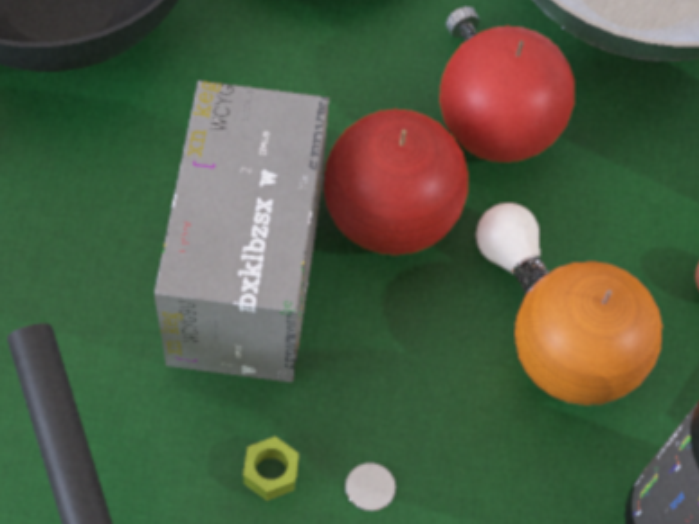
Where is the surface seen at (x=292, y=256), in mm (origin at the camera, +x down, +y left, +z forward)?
(-2, 27, 595)

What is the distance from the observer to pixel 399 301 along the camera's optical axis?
0.678m

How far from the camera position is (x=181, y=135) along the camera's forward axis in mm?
724

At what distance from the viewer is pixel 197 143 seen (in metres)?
0.624

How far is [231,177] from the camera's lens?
2.018 ft

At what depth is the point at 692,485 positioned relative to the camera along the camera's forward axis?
53.5cm

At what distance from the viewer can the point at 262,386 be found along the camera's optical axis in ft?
2.126

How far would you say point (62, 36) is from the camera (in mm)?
749

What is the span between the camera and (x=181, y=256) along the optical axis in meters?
0.591

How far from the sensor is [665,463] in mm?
564
